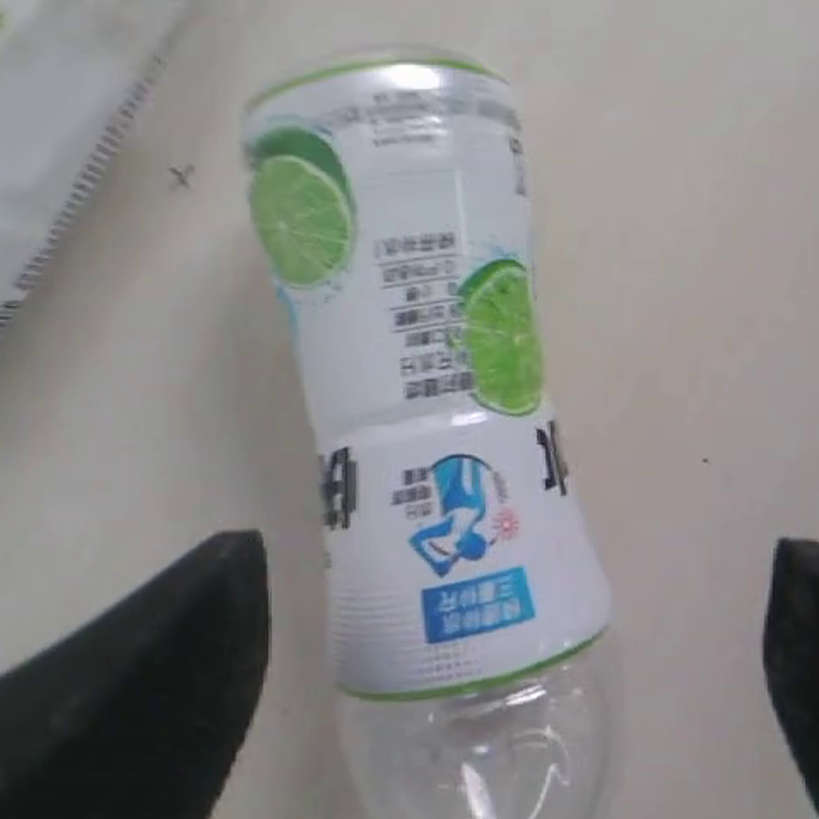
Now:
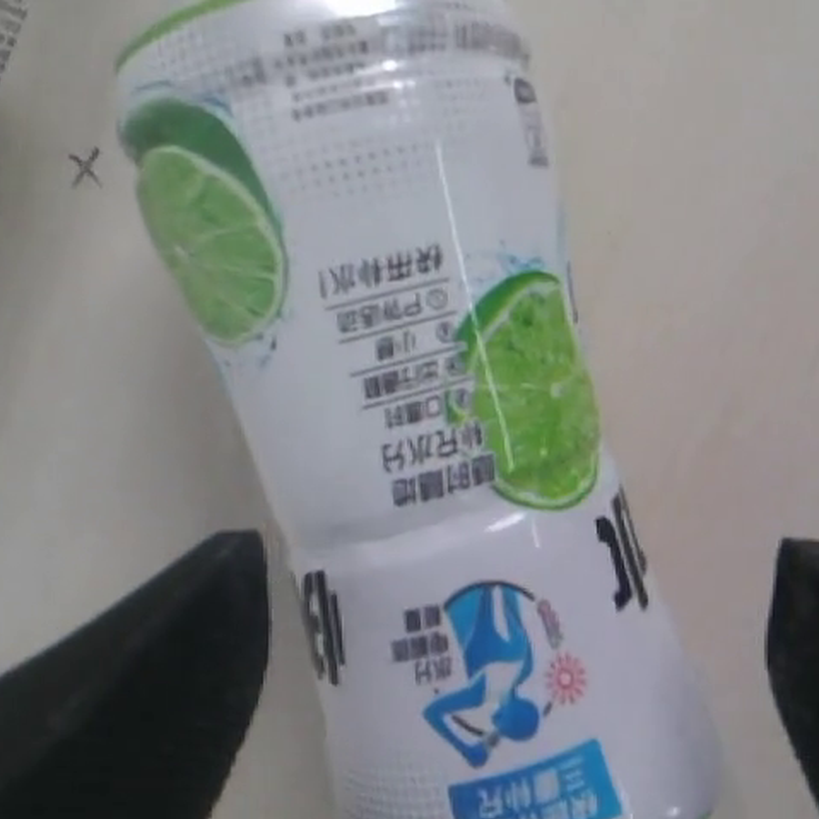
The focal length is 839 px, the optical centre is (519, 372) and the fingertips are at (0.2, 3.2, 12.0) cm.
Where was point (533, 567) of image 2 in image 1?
[492, 450]
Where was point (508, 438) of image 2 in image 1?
[485, 363]
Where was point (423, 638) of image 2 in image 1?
[414, 489]
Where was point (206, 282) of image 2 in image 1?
[295, 245]
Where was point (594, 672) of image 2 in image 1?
[525, 523]
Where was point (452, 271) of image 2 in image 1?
[460, 250]
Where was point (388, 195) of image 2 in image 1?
[426, 198]
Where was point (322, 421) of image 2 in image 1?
[360, 340]
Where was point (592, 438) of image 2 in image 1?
[538, 378]
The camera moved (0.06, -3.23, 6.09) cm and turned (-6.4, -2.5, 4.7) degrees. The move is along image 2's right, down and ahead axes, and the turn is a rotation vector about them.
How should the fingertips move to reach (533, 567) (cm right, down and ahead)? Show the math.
Match in image 1: (492, 450)
Lens distortion: small
Without the rotation = (492, 450) rotated by (6.4, 2.5, -4.7) degrees = (531, 357)
Shift in y = 357 - 567 = -210 px
Pixels from centre = 357 - 372 = -15 px
Depth = (focal length × move down - pixels from centre × move ahead) / shift = (839 × (-3.23) - (-15) × 6.09) / (-210) = (-2709.97 - (-91.35)) / (-210) = -2618.62 / (-210) = 12.5 cm
Right of the camera = (x - centre x) × depth / focal length = (533 - 519) × 12.5 / 839 = 0.2 cm
Down from the camera = (y - centre y) × depth / focal length = (567 - 372) × 12.5 / 839 = 2.9 cm
From the fingertips = (right, down, depth) - fingertips = (0.2, 2.9, 12.5) - (0.2, 3.2, 12.0) = (0.0, -0.3, 0.5) cm
Between the fingers? maybe
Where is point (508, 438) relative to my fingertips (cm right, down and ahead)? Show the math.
Match in image 1: (485, 363)
Lens distortion: small
Without the rotation = (485, 363) rotated by (6.4, 2.5, -4.7) degrees = (517, 270)
Shift in y = 270 - 438 = -168 px
Pixels from centre = 270 - 372 = -102 px
Depth = (focal length × move down - pixels from centre × move ahead) / shift = (839 × (-3.23) - (-102) × 6.09) / (-168) = (-2709.97 - (-621.18)) / (-168) = -2088.79 / (-168) = 12.4 cm
Right of the camera = (x - centre x) × depth / focal length = (508 - 519) × 12.4 / 839 = -0.2 cm
Down from the camera = (y - centre y) × depth / focal length = (438 - 372) × 12.4 / 839 = 1.0 cm
From the fingertips = (right, down, depth) - fingertips = (-0.2, 1.0, 12.4) - (0.2, 3.2, 12.0) = (-0.4, -2.2, 0.4) cm
Between the fingers? no
